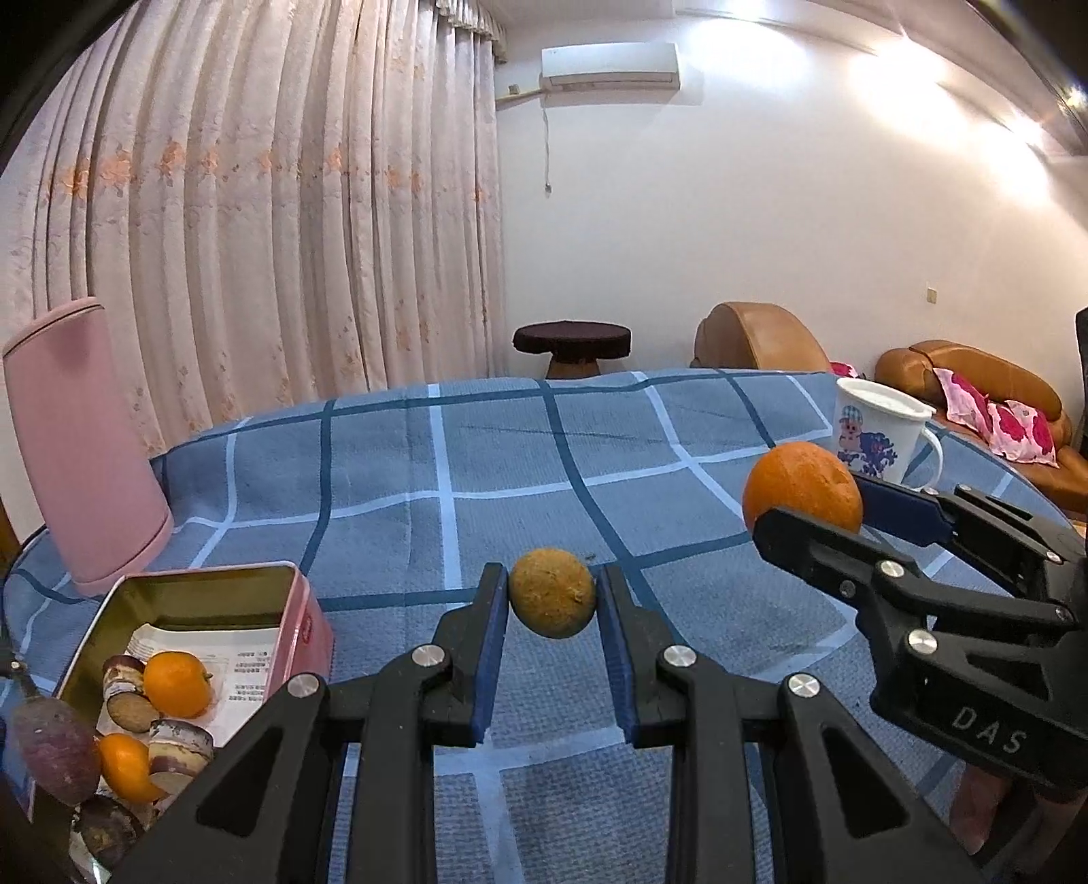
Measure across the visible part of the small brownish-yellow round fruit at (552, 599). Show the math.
Actual size ≈ 2.6 cm
Opposite edges: (552, 548), (552, 639)
Apparent size = 639 − 548 = 91 px
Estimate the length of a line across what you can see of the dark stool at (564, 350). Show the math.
Actual size ≈ 57.7 cm
Opposite edges: (515, 350), (630, 350)
Apparent size = 630 − 515 = 115 px
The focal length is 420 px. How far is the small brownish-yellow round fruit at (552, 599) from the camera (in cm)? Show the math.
Distance = focal length × actual size ÷ apparent size = 420 × 2.6 ÷ 91 = 12.0 cm
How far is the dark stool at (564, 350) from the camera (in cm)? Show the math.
Distance = focal length × actual size ÷ apparent size = 420 × 57.7 ÷ 115 = 210.7 cm
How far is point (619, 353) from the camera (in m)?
2.027
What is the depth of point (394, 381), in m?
1.555
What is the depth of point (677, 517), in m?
0.291
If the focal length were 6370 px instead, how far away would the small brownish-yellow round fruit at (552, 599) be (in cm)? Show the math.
Distance = focal length × actual size ÷ apparent size = 6370 × 2.6 ÷ 91 = 182.0 cm
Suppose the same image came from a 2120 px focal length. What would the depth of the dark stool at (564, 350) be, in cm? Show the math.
Distance = focal length × actual size ÷ apparent size = 2120 × 57.7 ÷ 115 = 1063.7 cm
